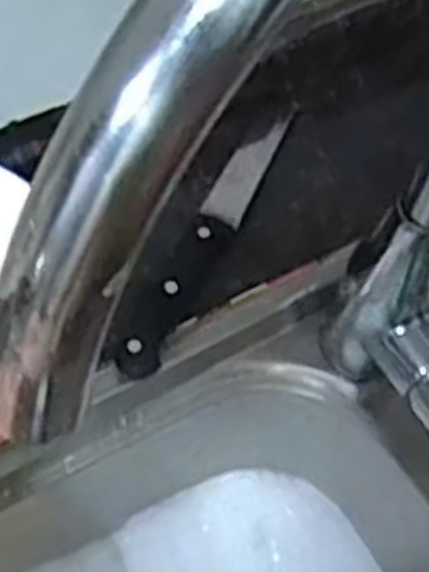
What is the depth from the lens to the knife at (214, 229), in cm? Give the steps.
Opposite edges: (278, 116), (123, 377)
True size across the line of sight ≈ 18.0 cm
Size in the image = √((278 − 123)² + (377 − 116)²) = 304 px
Focal length ≈ 1000 px
Distance from the camera = focal length × true size / size in the image = 1000 × 18.0 / 304 = 59.2 cm
